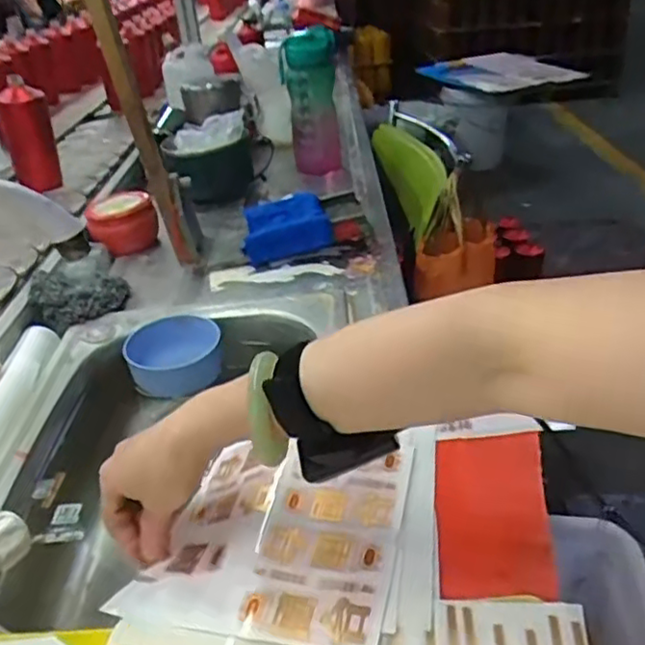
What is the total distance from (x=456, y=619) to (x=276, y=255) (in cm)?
59.3

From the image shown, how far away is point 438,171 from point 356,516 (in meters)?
0.755

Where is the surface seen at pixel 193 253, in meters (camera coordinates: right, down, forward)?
(-0.178, -0.095, 0.891)

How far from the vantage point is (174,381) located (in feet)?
2.436

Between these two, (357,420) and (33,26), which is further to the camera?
(33,26)

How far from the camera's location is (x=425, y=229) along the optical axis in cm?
107.7

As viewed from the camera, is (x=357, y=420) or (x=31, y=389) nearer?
(x=357, y=420)

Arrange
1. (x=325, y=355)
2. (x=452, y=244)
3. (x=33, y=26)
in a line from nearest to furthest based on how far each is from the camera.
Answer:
(x=325, y=355) < (x=452, y=244) < (x=33, y=26)

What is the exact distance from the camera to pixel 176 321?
781mm

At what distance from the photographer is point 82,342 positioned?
0.774m

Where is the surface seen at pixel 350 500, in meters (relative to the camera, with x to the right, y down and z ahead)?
(0.023, 0.141, 0.511)

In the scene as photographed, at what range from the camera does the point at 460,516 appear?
47.3 cm

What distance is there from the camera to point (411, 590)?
1.393 ft

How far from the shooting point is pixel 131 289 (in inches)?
34.63

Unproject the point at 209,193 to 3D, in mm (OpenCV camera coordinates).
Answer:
(-209, -240, 1192)

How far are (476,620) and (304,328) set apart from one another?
42.3cm

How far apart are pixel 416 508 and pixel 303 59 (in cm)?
90.6

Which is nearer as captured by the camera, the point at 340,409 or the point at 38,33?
the point at 340,409

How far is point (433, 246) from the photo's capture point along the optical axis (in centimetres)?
110.1

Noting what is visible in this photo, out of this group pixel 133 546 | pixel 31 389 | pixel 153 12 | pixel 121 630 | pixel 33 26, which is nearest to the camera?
pixel 121 630

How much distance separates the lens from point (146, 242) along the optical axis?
0.971m

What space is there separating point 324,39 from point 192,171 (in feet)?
1.072

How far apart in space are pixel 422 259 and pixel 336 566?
25.83 inches
